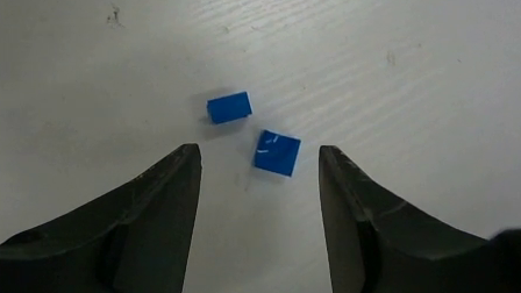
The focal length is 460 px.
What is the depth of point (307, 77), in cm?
19.8
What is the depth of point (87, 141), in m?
0.180
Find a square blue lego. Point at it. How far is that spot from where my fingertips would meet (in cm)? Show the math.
Where the fingertips would meet: at (265, 155), depth ≈ 14.9 cm
Square blue lego: at (276, 151), depth ≈ 18.6 cm
Forward = object depth - fingertip depth = 18.6 - 14.9 = 3.7 cm
Right of the fingertips ≈ 0.3 cm
Down from the fingertips ≈ 0.3 cm
Distance = √(forward² + right² + down²) = √(3.7² + 0.3² + 0.3²) = 3.7 cm
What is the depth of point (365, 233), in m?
0.078
